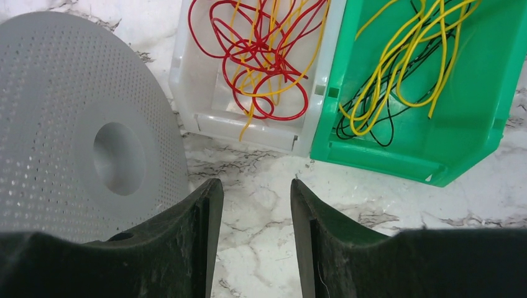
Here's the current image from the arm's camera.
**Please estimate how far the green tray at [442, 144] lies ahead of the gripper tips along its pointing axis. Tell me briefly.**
About 7.2 centimetres, forward only.

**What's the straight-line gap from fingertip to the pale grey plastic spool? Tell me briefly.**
Roughly 11.4 centimetres.

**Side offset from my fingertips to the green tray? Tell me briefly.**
15.9 centimetres to the right, more or less.

